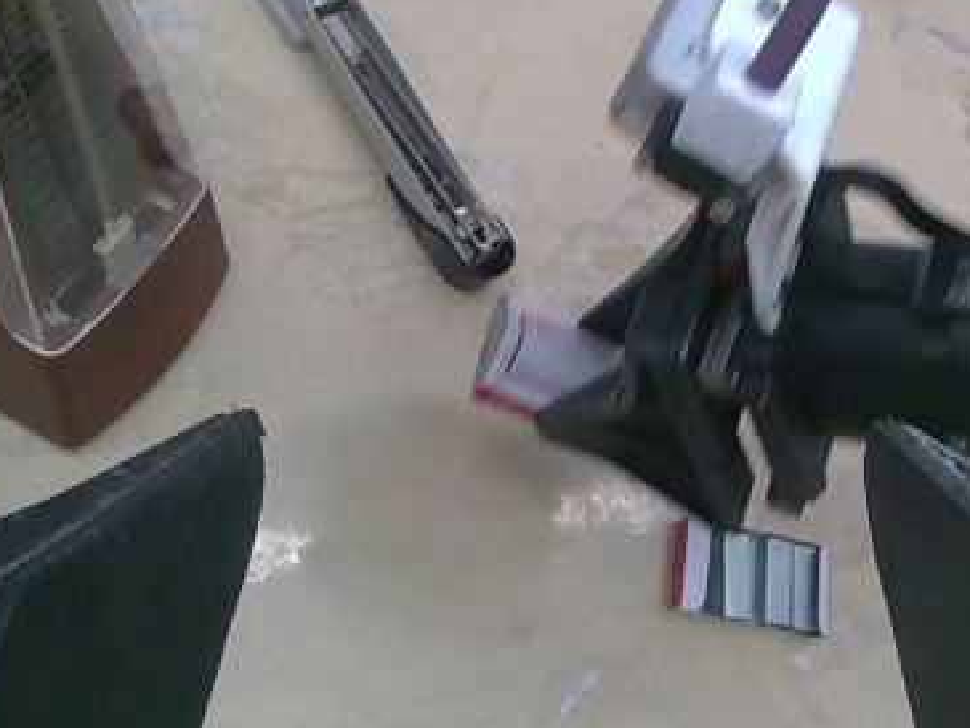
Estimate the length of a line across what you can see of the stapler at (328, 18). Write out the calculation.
Actual size ≈ 3.7 cm
Opposite edges: (289, 44), (358, 0)
Apparent size = √((358 − 289)² + (44 − 0)²) = 82 px
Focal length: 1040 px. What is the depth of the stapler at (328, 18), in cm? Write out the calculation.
Depth = focal length × actual size ÷ apparent size = 1040 × 3.7 ÷ 82 = 46.9 cm
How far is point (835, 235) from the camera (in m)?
0.281
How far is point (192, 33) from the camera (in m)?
0.444
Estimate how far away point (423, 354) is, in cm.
42.7
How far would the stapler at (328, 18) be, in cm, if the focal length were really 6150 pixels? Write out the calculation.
Depth = focal length × actual size ÷ apparent size = 6150 × 3.7 ÷ 82 = 277.5 cm
